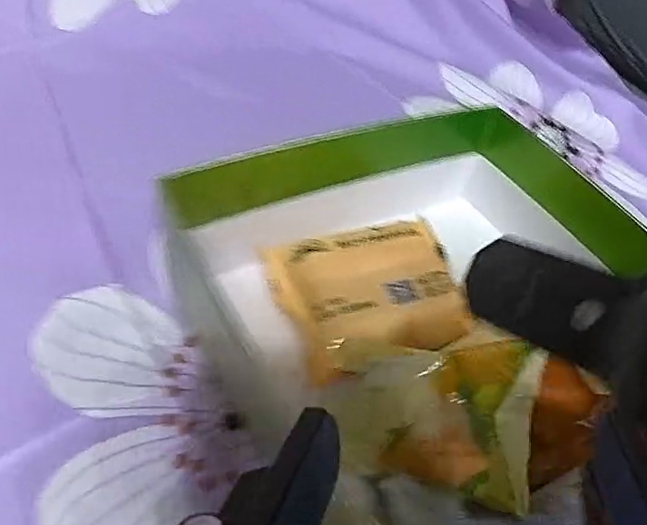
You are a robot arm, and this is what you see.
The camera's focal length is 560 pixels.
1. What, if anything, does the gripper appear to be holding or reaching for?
The shiny, multicoloured packet, between its open jaws
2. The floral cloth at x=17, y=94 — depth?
Around 14.7 inches
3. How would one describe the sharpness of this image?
The image is somewhat blurry, and the fine print is not legible.
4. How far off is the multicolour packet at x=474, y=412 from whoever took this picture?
Around 6.7 inches
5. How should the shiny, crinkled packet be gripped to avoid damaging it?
Gently, with light pressure
